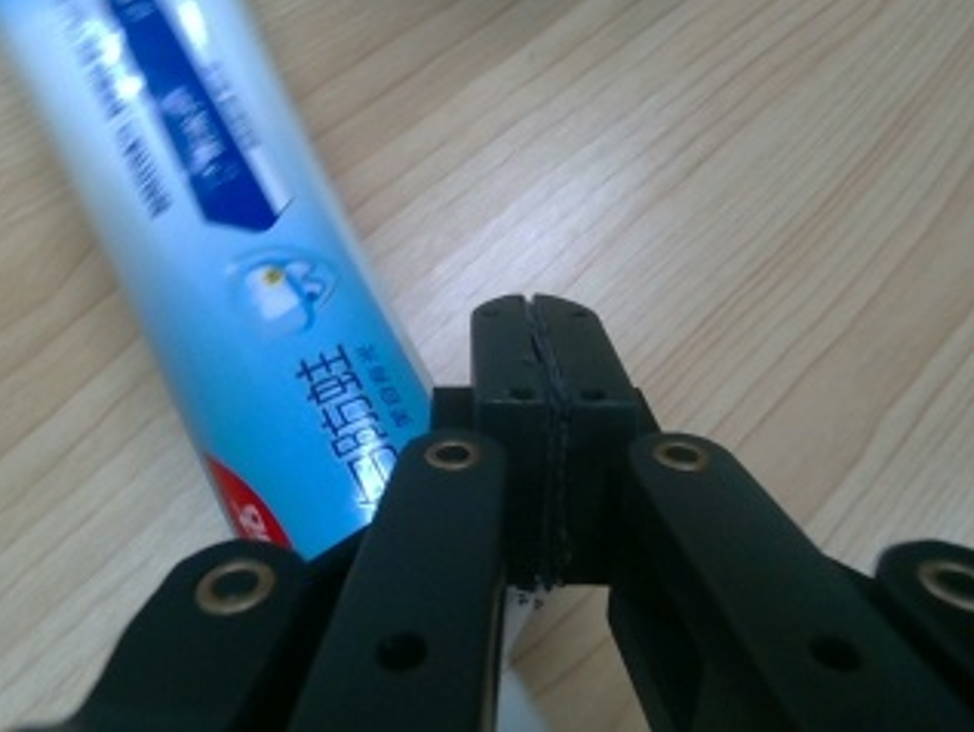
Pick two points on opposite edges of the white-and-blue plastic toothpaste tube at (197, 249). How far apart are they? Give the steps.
Physical size ≈ 3.9 cm
Opposite edges: (124, 285), (326, 188)
Size in the image = √((326 − 124)² + (285 − 188)²) = 224 px
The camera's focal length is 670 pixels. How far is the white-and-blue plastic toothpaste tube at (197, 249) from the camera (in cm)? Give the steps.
Distance = focal length × physical size ÷ size in the image = 670 × 3.9 ÷ 224 = 11.7 cm
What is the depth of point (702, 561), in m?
0.060
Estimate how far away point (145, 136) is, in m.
0.113
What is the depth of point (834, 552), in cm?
12.9
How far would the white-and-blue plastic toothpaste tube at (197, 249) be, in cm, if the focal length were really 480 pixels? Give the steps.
Distance = focal length × physical size ÷ size in the image = 480 × 3.9 ÷ 224 = 8.4 cm
